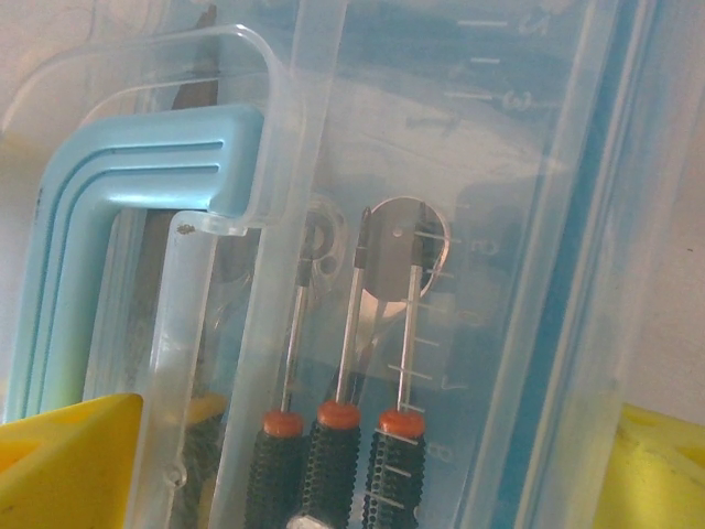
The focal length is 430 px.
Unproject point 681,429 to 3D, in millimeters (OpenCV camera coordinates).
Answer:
(58, 29, 75)

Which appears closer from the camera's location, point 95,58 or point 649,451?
point 649,451

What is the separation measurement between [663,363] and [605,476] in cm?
9.7

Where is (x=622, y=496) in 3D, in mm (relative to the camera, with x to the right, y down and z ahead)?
(48, 41, 76)

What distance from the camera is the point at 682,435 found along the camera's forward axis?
0.073 m

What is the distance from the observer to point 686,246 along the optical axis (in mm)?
152

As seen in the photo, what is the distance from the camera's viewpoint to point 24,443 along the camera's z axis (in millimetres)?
71

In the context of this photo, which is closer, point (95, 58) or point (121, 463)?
point (121, 463)

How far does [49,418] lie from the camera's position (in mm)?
79

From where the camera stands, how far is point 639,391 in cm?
15.5

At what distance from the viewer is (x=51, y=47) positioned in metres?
0.256

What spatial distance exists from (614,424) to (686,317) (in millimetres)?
101

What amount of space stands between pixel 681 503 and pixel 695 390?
0.113 meters

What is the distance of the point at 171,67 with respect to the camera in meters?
0.233

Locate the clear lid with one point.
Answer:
(518, 220)

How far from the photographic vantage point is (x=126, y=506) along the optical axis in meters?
0.087

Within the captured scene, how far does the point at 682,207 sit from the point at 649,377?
61 millimetres

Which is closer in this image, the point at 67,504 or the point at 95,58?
the point at 67,504
